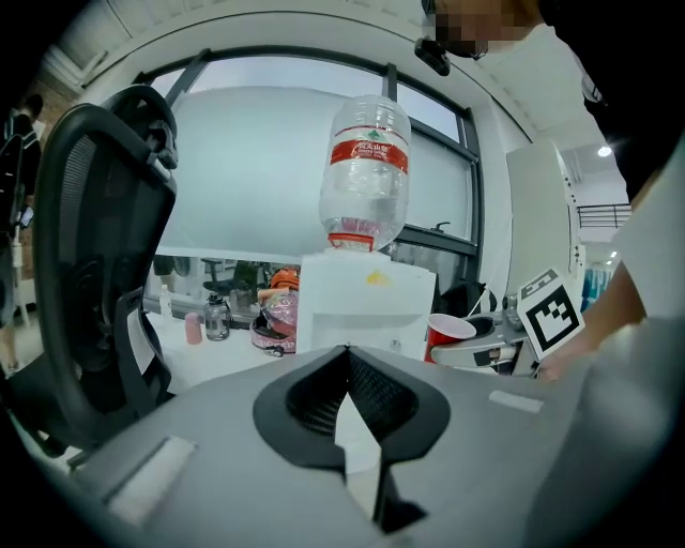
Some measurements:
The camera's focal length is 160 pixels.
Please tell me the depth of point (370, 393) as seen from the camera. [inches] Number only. 3.2
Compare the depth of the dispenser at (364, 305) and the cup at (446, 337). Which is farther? dispenser
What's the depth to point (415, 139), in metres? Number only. 0.930
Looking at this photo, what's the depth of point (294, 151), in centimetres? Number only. 79.2
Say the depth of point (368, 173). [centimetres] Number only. 32.0
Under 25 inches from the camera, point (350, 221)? yes
